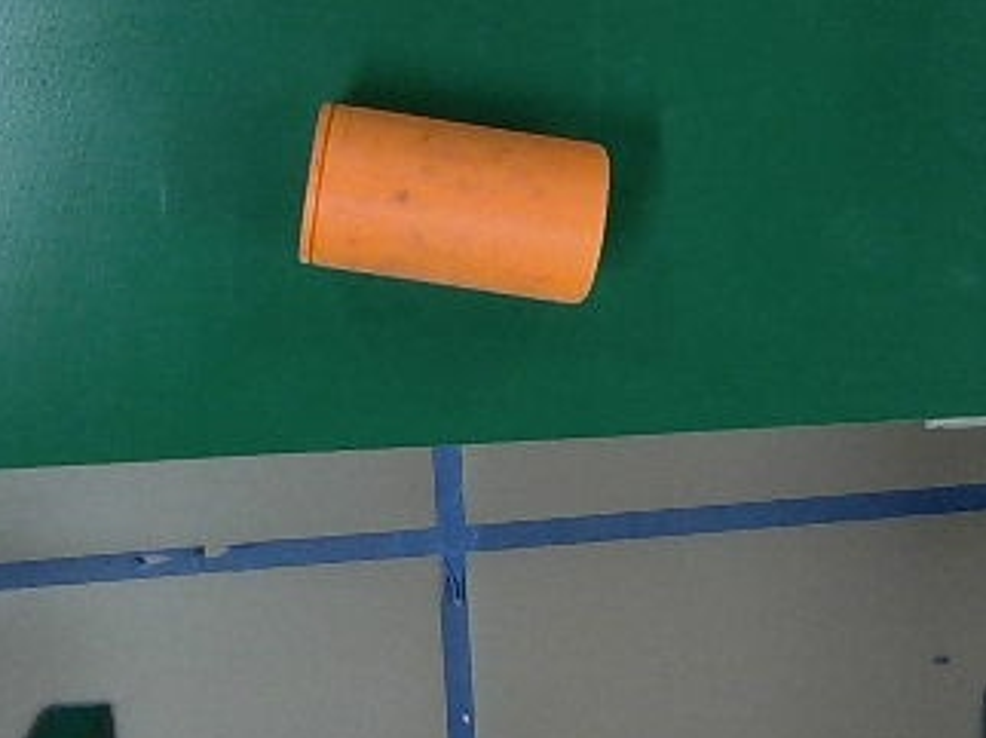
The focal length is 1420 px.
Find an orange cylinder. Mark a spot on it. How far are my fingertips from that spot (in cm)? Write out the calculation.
Where the fingertips would meet: at (539, 727), depth ≈ 16.0 cm
Orange cylinder: at (433, 200), depth ≈ 38.7 cm
Forward = object depth − fingertip depth = 38.7 − 16.0 = 22.7 cm
Right of the fingertips ≈ -1.2 cm
Down from the fingertips ≈ -6.1 cm
Total distance = √(forward² + right² + down²) = √(22.7² + (-1.2)² + (-6.1)²) = 23.5 cm
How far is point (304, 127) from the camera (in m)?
0.412
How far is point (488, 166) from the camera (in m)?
0.390
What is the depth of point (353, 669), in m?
0.514
